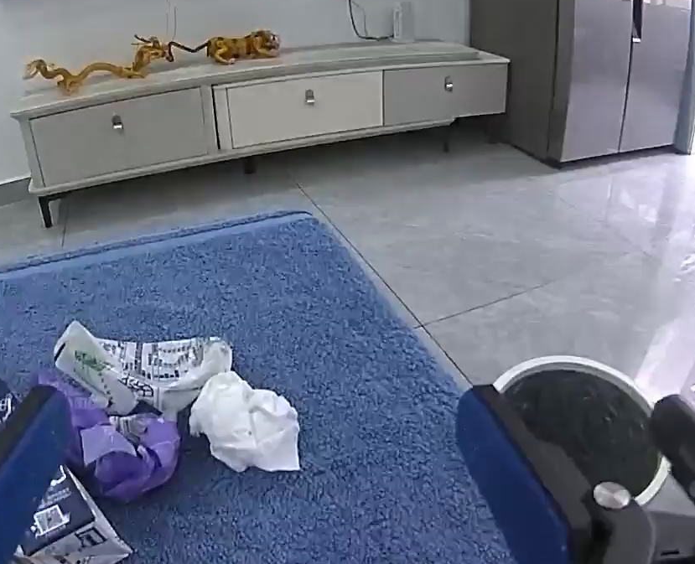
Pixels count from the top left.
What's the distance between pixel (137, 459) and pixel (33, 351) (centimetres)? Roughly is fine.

Estimated: 17 cm.

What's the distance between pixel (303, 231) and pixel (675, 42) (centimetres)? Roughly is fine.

Estimated: 227 cm.

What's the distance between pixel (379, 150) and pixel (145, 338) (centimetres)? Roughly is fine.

Estimated: 175 cm.

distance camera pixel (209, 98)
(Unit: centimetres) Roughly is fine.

149 cm.

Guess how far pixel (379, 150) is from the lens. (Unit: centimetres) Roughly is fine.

It's about 199 cm away.

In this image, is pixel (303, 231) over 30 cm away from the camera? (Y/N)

Y.

